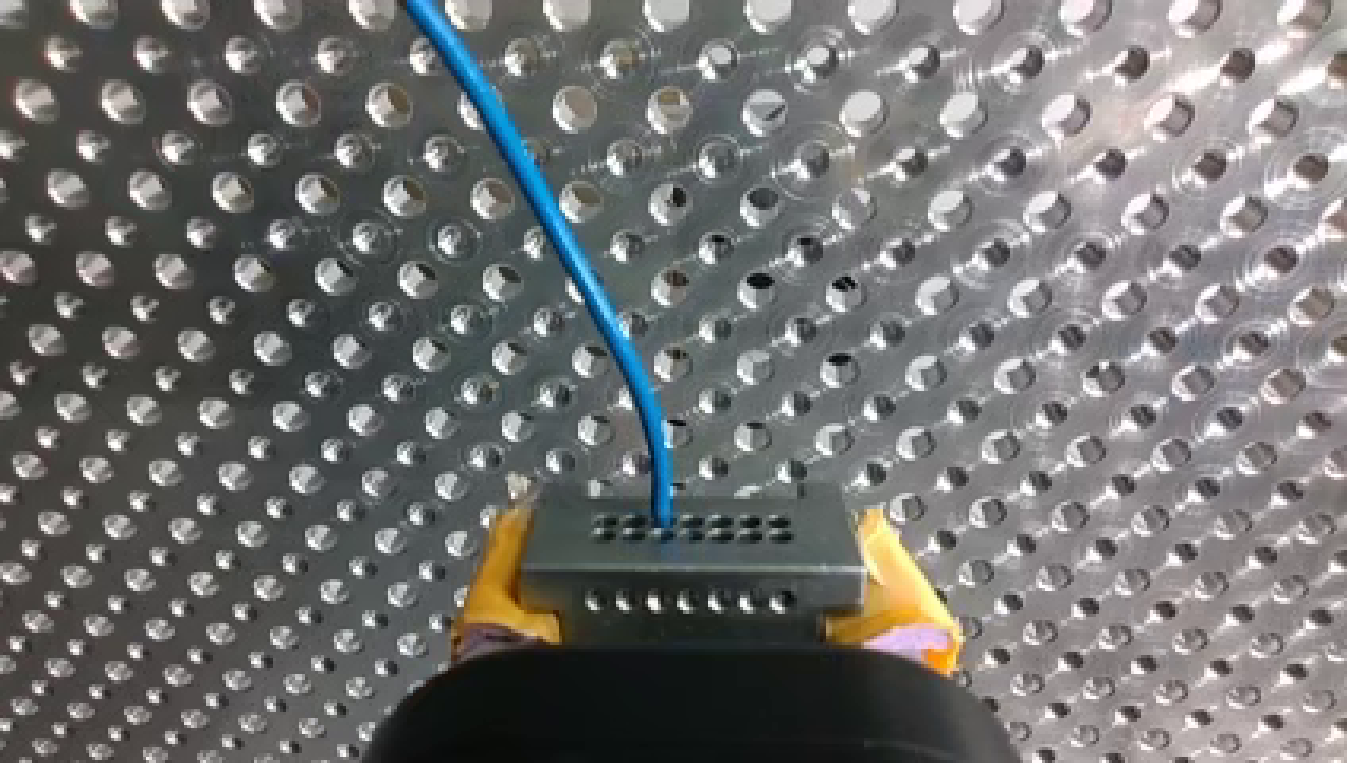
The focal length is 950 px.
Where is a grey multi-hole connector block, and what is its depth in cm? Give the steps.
Pixel: (735, 577)
Opposite edges: (522, 564), (862, 564)
Size in the image = 862 - 522 = 340 px
Actual size ≈ 4.0 cm
Depth = focal length * actual size / size in the image = 950 * 4.0 / 340 = 11.2 cm
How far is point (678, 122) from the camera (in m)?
0.201
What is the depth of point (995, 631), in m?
0.267
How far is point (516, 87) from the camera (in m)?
0.201
